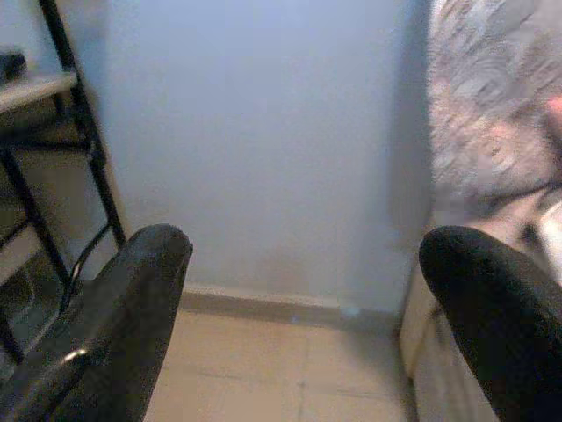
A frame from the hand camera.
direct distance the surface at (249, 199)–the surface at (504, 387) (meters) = 0.773
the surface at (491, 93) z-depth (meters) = 0.492
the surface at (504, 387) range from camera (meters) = 0.070
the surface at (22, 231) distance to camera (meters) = 0.855
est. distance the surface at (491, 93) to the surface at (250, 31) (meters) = 0.413
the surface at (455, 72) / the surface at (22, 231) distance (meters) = 0.953
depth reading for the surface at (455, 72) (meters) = 0.494
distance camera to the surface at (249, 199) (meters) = 0.832
